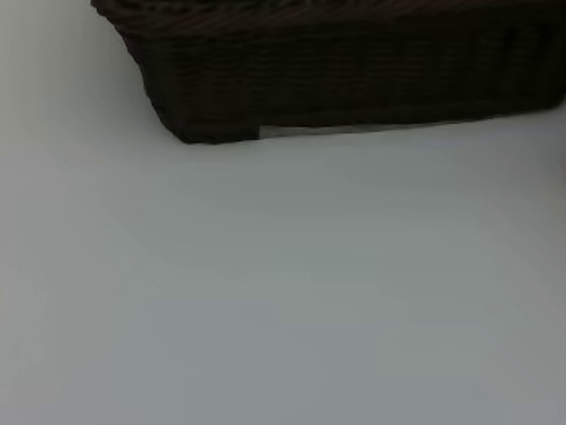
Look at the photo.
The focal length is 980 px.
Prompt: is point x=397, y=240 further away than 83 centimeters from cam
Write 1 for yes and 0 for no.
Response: 0

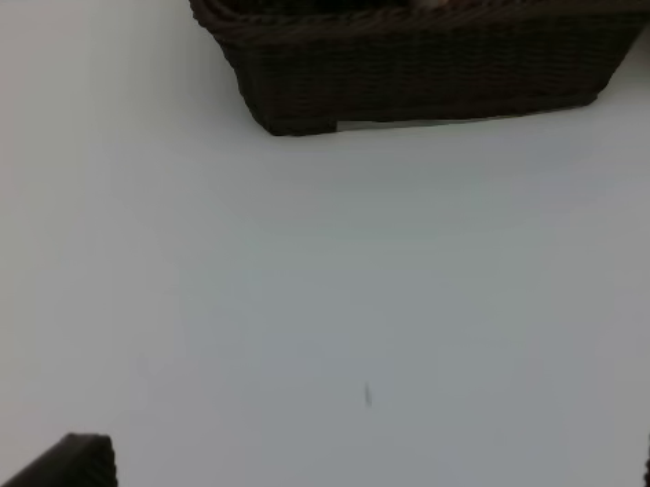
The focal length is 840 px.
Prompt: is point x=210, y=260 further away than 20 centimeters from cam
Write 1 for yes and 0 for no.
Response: 1

